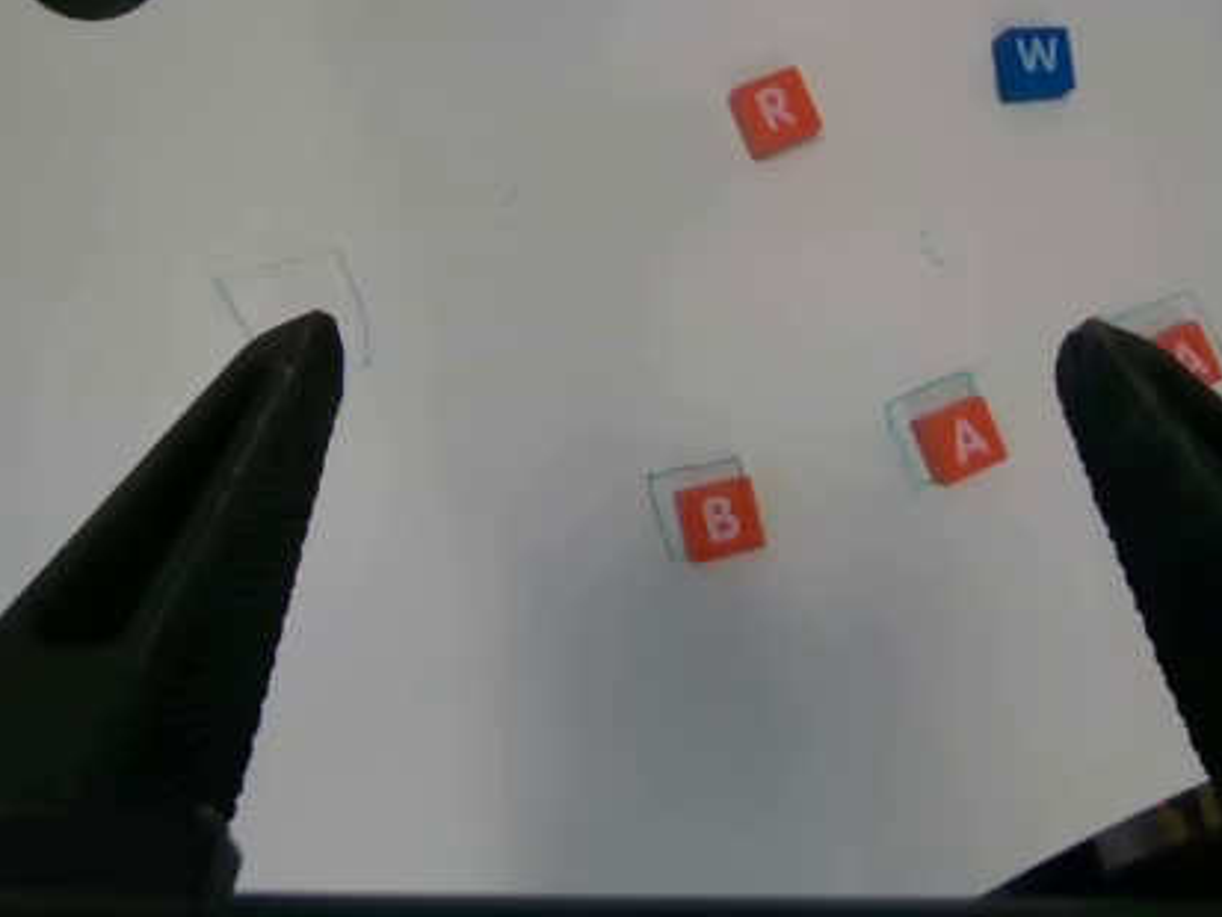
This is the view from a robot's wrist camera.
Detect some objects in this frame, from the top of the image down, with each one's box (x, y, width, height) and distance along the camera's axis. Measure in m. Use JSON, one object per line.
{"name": "blue letter cube", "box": [991, 27, 86, 77], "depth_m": 0.426}
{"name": "red letter cube", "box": [731, 68, 92, 92], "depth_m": 0.404}
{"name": "red letter cube", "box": [911, 396, 98, 89], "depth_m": 0.404}
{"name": "red letter cube", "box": [675, 476, 91, 86], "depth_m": 0.383}

